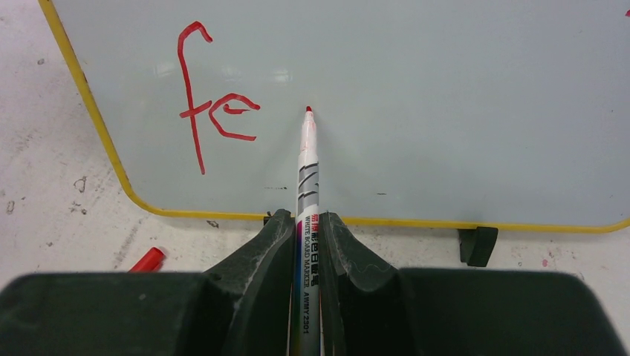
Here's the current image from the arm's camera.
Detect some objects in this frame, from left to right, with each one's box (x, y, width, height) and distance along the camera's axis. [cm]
whiteboard: [53, 0, 577, 231], 17.1 cm
red marker cap: [129, 247, 36, 25], 23.8 cm

